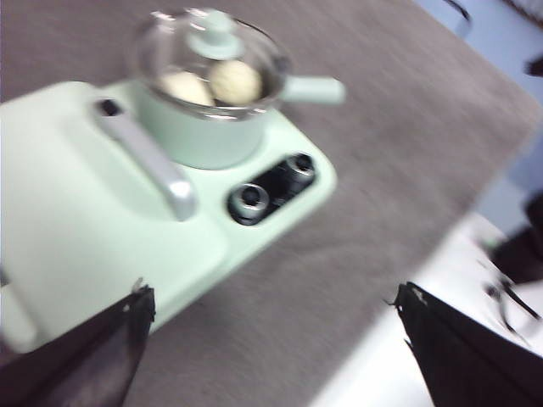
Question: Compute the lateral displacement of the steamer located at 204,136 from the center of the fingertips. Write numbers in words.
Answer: left: seventy-three millimetres

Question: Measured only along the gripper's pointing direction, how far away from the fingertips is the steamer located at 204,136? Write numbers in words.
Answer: two hundred seventy-three millimetres

